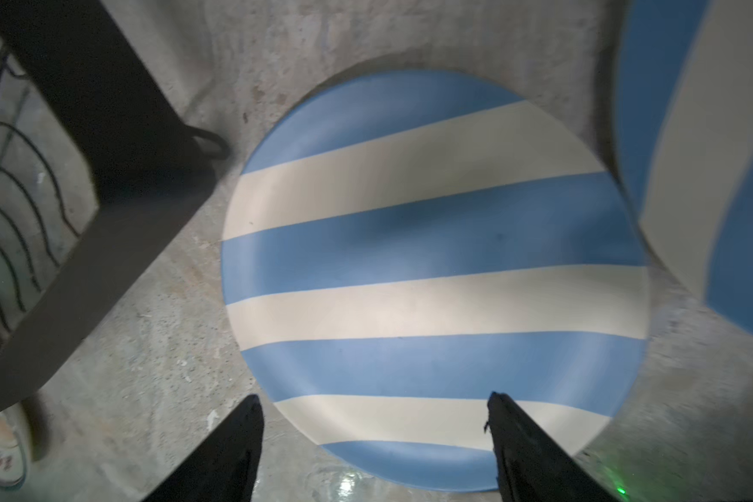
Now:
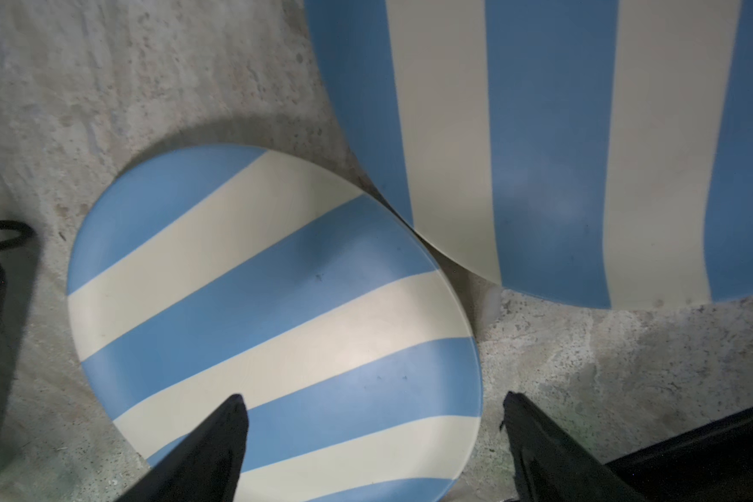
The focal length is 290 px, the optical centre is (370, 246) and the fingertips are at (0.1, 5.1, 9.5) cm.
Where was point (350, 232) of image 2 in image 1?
[568, 204]
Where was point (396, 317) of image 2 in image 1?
[564, 298]
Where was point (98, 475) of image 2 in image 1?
[170, 352]
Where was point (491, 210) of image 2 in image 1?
[721, 222]
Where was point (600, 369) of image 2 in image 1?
[740, 413]
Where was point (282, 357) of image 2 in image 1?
[419, 300]
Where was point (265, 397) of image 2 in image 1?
[383, 331]
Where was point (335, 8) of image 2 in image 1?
out of view
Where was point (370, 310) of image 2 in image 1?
[539, 284]
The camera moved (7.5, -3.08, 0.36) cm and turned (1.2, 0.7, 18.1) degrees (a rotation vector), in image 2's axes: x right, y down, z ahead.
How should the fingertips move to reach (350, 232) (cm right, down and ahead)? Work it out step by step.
In image 1: (568, 204)
Lens distortion: small
Corrected for the turn = (568, 204) rotated by (-1.2, -0.7, -18.1) degrees = (540, 152)
Parallax in x = 540 - 350 = 190 px
Pixels from centre = 540 - 370 = 170 px
Depth = (focal length * move right - pixels from centre * move ahead) / parallax = (290 * 7.5 - 170 * 0.36) / 190 = (2175 - 61.2) / 190 = 2113.8 / 190 = 11.1 cm
Right of the camera = (x - centre x) * depth / focal length = (350 - 370) * 11.1 / 290 = -0.8 cm
Down from the camera = (y - centre y) * depth / focal length = (232 - 246) * 11.1 / 290 = -0.5 cm
From the fingertips = (right, down, depth) - fingertips = (-0.8, -0.5, 11.1) - (0.1, 5.1, 9.5) = (-0.9, -5.6, 1.6) cm
Would closing now pinch that exact spot? no
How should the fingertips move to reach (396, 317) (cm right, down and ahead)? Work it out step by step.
In image 1: (564, 298)
Lens distortion: small
Corrected for the turn = (564, 298) rotated by (-1.2, -0.7, -18.1) degrees = (567, 242)
Parallax in x = 567 - 396 = 171 px
Pixels from centre = 567 - 370 = 197 px
Depth = (focal length * move right - pixels from centre * move ahead) / parallax = (290 * 7.5 - 197 * 0.36) / 171 = (2175 - 70.92) / 171 = 2104.08 / 171 = 12.3 cm
Right of the camera ≈ 1.1 cm
Down from the camera ≈ 2.8 cm
From the fingertips = (right, down, depth) - fingertips = (1.1, 2.8, 12.3) - (0.1, 5.1, 9.5) = (1.0, -2.3, 2.8) cm
Would closing now pinch that exact spot? no
